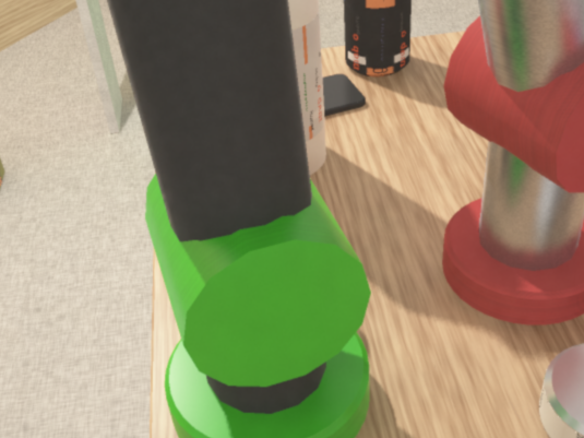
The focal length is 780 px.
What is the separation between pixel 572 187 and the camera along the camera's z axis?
513 mm

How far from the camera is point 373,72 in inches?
35.28

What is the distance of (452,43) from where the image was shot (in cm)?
95.7

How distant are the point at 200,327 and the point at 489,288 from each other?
260 mm

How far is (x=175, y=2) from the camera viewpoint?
32.7 centimetres

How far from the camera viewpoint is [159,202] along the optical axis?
469mm

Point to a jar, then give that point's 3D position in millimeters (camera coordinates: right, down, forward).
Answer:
(377,13), at (92, -222, 851)

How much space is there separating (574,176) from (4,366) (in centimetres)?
160.5

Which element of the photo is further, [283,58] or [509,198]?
[509,198]

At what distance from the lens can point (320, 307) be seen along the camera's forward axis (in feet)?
1.42

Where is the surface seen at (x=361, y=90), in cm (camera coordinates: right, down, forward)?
(7.9, -14.5, 88.5)

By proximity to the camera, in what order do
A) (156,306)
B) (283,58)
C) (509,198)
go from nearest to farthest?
(283,58) → (509,198) → (156,306)

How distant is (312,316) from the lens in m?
0.44

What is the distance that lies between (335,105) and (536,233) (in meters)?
0.34

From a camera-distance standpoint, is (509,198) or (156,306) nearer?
(509,198)

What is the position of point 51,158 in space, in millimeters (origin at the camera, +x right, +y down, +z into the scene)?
(-762, -190, 2484)

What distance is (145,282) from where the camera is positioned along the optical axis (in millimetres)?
2006

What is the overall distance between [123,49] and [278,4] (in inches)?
2.97
